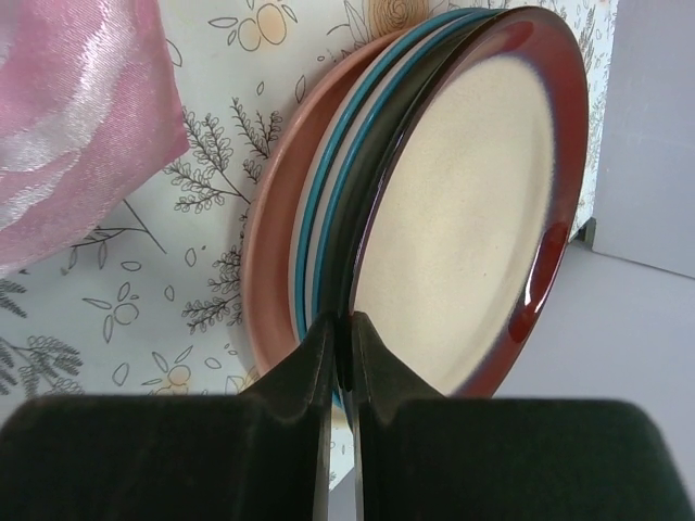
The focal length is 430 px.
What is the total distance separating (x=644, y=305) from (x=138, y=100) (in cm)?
44.7

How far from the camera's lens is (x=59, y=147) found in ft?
0.32

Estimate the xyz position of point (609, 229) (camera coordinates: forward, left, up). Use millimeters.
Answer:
(443, -274, 37)

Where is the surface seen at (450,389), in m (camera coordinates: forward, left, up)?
(0.254, -0.061, -0.074)

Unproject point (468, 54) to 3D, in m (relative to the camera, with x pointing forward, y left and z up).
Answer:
(0.139, -0.040, 0.069)

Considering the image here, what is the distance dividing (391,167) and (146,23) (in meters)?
0.07

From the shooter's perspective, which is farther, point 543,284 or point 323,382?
point 543,284

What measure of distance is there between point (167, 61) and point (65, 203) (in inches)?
1.77

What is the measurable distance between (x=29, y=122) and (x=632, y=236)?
1.613 ft

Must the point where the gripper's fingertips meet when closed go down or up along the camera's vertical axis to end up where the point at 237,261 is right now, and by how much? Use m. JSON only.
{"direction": "up", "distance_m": 0.021}

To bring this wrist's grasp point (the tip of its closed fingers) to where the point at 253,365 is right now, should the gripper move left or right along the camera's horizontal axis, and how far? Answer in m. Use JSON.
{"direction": "left", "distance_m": 0.042}

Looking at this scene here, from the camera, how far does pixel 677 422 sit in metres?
0.31

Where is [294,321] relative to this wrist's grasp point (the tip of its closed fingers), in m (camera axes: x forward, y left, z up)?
(0.013, 0.019, -0.002)

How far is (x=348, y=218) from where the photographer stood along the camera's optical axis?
0.436ft

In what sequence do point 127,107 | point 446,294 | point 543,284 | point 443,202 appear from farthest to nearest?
point 543,284, point 446,294, point 443,202, point 127,107

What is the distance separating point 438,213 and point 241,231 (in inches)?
3.63

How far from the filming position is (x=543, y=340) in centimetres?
38.7

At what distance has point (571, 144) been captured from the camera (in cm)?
24.3

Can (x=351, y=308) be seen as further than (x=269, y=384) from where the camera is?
Yes

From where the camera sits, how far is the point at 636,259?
0.44m

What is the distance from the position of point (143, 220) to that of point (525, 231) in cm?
21.6

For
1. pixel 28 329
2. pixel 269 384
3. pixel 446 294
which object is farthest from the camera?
pixel 446 294

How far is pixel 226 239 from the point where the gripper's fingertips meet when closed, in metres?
0.06

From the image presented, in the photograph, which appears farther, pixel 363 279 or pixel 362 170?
pixel 363 279

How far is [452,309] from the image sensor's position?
23.8 cm

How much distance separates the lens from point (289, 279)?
159 mm

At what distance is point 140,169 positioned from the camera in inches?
4.59
